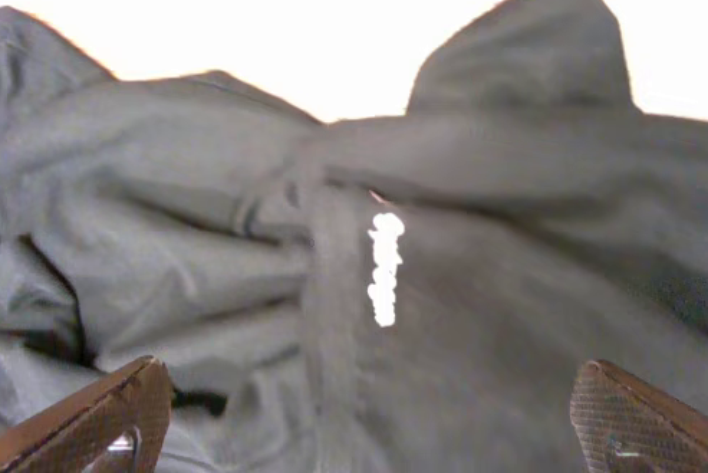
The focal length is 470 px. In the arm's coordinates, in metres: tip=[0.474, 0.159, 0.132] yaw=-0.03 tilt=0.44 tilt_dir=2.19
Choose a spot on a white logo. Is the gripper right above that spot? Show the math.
White logo: pixel (389, 226)
Where the gripper would land: (449, 262)
Gap right in the picture ~ -0.030 m
Gap up in the picture ~ 0.017 m
Picture right, in the arm's axes = (cos(yaw), sin(yaw)) = (cos(-0.03), sin(-0.03)) = (1.000, -0.030)
Picture up, in the arm's axes = (-sin(yaw), cos(yaw)) = (0.030, 1.000)
Move = gap right * picture right + gap up * picture up = -0.030 * (1.000, -0.030) + 0.017 * (0.030, 1.000) = (-0.029, 0.018) m
Goal = tip + move = (0.474, 0.159) + (-0.029, 0.018) = (0.445, 0.177) m
Length of the move = sqrt((-0.029)**2 + 0.018**2) = 0.034 m
Lined up (within 0.02 m)? 0.034 >= 0.02, so no
